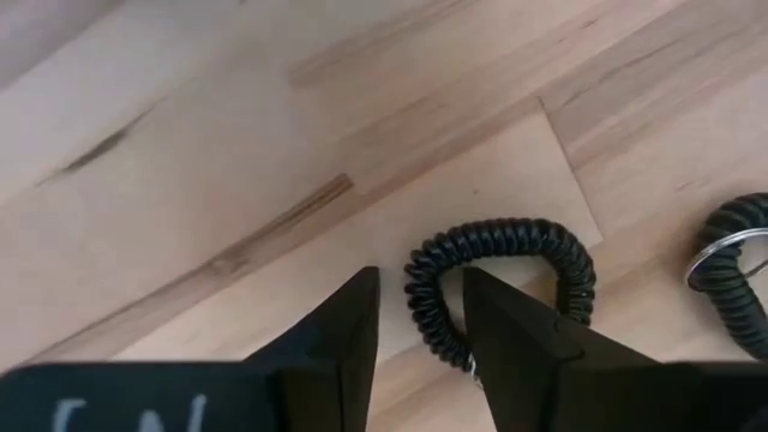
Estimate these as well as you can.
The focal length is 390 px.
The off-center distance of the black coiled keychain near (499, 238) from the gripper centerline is 1.7 cm right.
